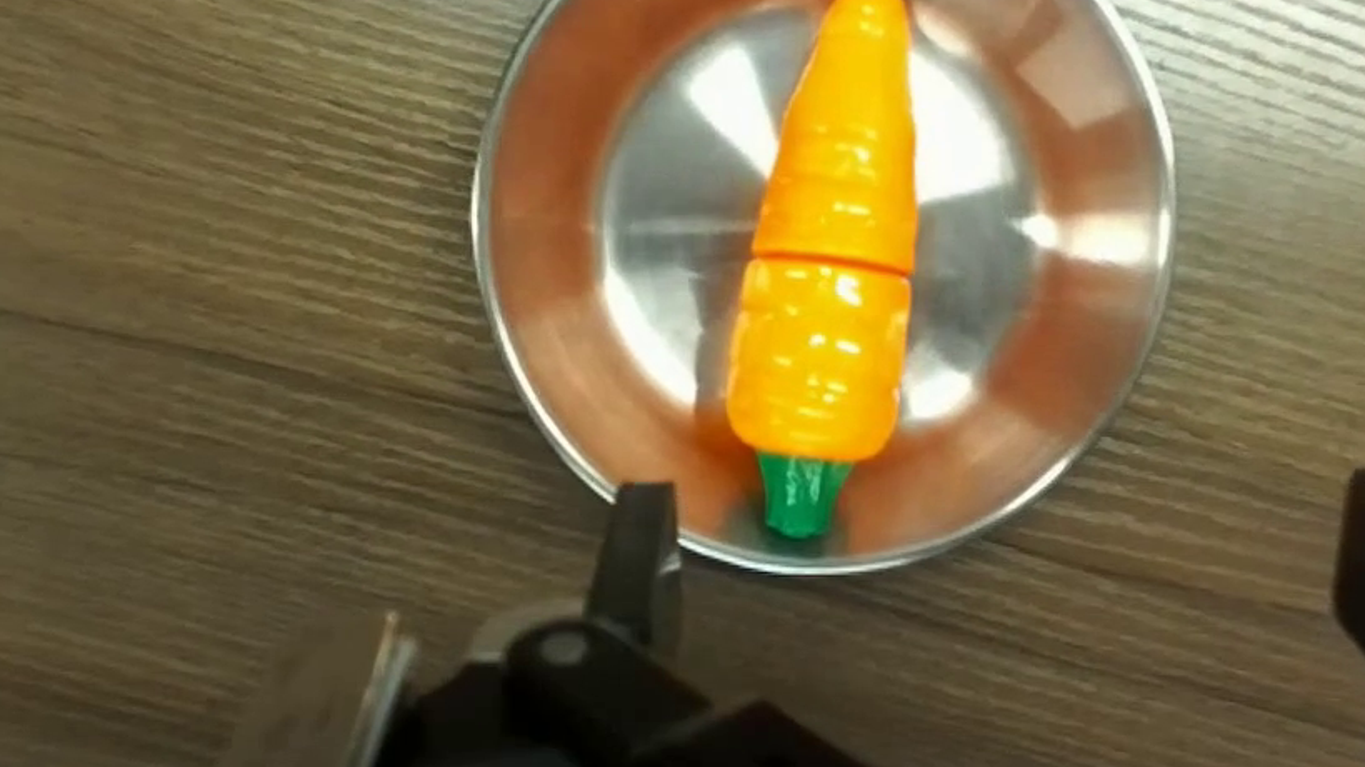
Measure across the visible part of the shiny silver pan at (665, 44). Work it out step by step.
Physical size ≈ 14.0 cm
Edge pixels: (519, 387), (1131, 41)
Size in pixels = √((1131 − 519)² + (387 − 41)²) = 703 px
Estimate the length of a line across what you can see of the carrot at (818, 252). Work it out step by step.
Physical size ≈ 3.2 cm
Edge pixels: (752, 244), (912, 264)
Size in pixels = √((912 − 752)² + (264 − 244)²) = 161 px
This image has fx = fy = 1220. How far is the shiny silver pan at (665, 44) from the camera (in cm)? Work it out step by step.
Depth = focal length × physical size ÷ size in pixels = 1220 × 14.0 ÷ 703 = 24.3 cm
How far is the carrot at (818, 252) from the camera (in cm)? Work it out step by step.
Depth = focal length × physical size ÷ size in pixels = 1220 × 3.2 ÷ 161 = 24.2 cm
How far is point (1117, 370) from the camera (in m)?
0.252
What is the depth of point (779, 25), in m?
0.259
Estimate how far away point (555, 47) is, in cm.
23.7
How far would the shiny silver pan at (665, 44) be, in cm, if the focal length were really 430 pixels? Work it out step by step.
Depth = focal length × physical size ÷ size in pixels = 430 × 14.0 ÷ 703 = 8.6 cm
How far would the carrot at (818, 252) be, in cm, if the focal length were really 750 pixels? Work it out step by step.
Depth = focal length × physical size ÷ size in pixels = 750 × 3.2 ÷ 161 = 14.9 cm
